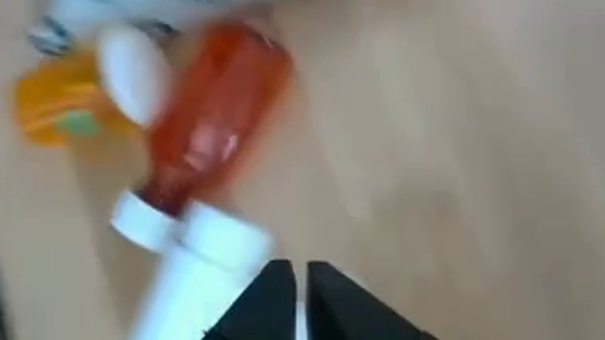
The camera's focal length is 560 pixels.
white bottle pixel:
x=175, y=302
